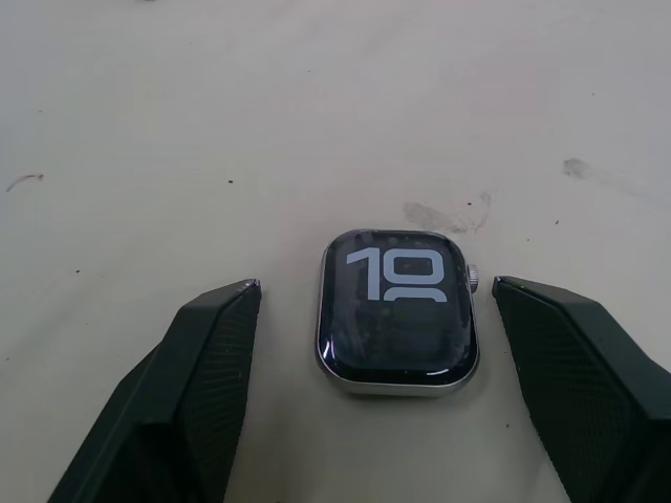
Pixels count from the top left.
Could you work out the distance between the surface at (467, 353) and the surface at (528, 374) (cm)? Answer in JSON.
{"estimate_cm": 1.3}
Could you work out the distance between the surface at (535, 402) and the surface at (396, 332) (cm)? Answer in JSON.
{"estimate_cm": 3.0}
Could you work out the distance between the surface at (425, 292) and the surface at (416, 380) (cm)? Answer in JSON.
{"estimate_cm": 2.0}
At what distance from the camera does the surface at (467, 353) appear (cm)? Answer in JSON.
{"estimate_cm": 8.7}
